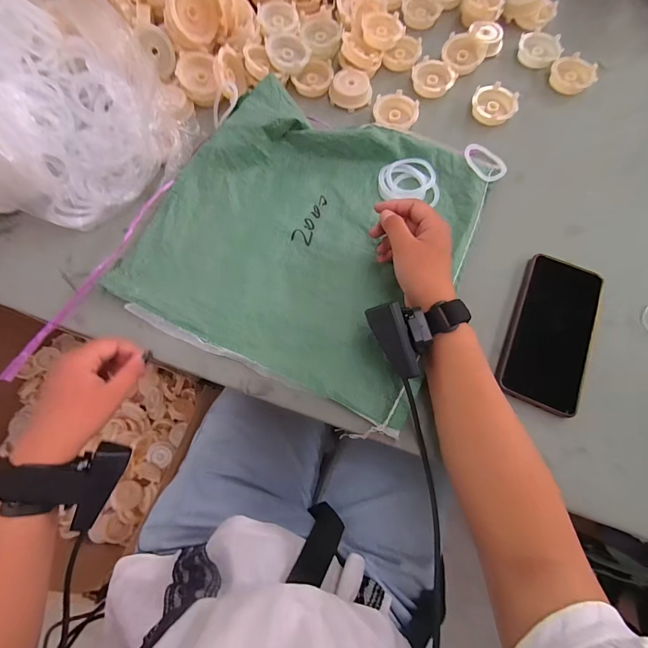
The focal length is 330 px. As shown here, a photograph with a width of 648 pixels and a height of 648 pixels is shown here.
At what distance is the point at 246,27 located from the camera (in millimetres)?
422

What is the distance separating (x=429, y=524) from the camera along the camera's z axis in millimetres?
403

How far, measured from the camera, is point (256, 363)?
334 millimetres

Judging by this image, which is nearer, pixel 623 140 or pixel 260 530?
pixel 260 530

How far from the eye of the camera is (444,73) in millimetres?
444

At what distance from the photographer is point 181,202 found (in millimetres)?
386

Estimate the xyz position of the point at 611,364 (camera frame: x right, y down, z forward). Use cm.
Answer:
(31.6, 4.5, 36.2)

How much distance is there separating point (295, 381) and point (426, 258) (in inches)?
6.79

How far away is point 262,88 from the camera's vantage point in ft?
1.31

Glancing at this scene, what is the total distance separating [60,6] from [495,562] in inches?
25.79

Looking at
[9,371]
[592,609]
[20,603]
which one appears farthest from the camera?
[9,371]

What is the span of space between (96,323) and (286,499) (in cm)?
29.7

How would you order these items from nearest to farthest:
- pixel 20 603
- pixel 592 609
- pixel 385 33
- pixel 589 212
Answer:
pixel 592 609
pixel 20 603
pixel 589 212
pixel 385 33

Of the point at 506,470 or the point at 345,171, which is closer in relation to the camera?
the point at 506,470

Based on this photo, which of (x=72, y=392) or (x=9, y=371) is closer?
(x=72, y=392)

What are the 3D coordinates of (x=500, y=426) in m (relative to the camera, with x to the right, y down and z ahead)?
(0.143, 0.083, 0.267)

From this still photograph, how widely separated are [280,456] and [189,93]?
48.8cm

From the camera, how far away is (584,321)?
0.35m

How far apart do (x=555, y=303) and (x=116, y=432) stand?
850 mm

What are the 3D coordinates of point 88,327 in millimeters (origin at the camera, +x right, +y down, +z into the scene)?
(-253, 4, 354)

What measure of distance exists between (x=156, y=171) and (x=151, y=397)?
556mm

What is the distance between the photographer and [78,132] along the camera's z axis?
0.39 m

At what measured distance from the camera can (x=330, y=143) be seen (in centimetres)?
39.9
